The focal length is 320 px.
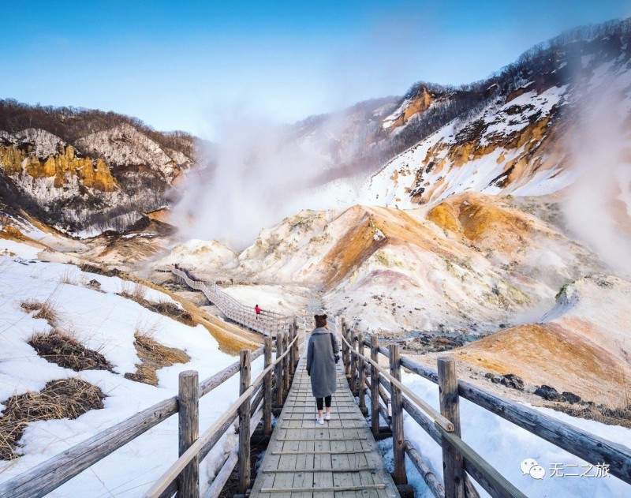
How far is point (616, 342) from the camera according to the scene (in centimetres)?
1526

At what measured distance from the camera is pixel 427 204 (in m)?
68.5

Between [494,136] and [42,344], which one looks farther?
[494,136]

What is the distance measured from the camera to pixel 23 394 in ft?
12.5

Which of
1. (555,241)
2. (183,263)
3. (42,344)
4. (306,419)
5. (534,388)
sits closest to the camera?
(42,344)

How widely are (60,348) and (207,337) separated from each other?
251 inches

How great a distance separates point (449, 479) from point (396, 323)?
21.6 m

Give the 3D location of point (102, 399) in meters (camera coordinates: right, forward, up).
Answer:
(-3.02, 4.60, -2.14)

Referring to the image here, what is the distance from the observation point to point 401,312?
2448 centimetres

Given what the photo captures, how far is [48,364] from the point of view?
15.5ft

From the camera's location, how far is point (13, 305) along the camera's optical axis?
606cm

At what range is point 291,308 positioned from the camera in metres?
29.5

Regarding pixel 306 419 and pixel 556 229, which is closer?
pixel 306 419

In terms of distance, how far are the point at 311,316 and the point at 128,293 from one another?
550 inches

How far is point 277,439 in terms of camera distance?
16.9ft

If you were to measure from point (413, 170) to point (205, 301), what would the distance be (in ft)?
212

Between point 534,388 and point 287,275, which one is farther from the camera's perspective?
point 287,275

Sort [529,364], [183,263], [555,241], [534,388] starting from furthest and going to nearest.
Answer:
[183,263] → [555,241] → [529,364] → [534,388]

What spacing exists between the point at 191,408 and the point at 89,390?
3021mm

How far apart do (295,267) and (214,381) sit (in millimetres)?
42312

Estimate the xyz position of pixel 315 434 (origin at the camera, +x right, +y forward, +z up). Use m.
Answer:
(0.01, 5.41, -3.10)

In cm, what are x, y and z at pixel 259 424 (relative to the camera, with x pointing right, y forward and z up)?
(-99, 575, -312)

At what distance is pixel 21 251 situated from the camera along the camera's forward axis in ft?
70.2
